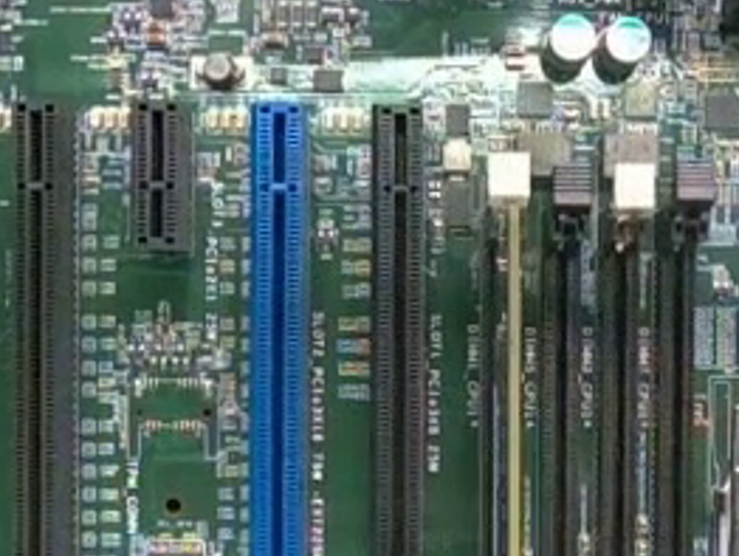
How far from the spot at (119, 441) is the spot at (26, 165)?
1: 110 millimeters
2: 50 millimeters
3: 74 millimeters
2: 50 millimeters
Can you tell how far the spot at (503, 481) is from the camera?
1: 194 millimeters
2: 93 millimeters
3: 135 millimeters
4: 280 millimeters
1: 194 millimeters
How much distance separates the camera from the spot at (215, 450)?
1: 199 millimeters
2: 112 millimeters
1: 199 millimeters
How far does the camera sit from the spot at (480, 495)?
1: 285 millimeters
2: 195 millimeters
2: 195 millimeters
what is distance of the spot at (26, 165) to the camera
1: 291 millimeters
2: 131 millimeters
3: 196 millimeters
3: 196 millimeters
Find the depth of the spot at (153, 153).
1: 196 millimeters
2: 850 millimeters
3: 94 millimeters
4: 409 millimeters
1: 196 millimeters
